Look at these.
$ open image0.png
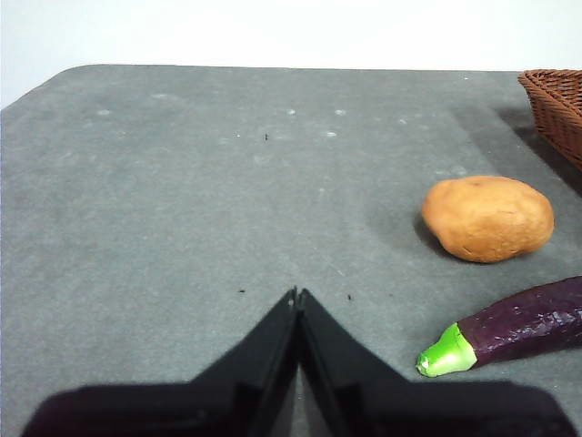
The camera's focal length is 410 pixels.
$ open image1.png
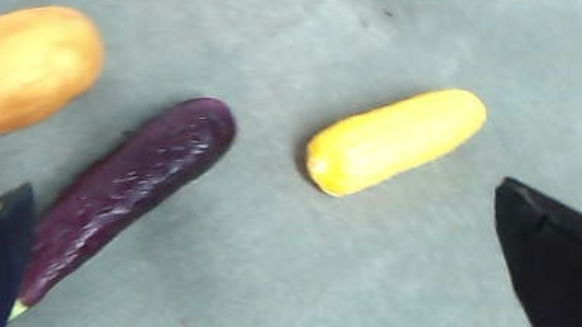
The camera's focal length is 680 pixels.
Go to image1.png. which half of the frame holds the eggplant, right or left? left
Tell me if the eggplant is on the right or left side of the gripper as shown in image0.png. right
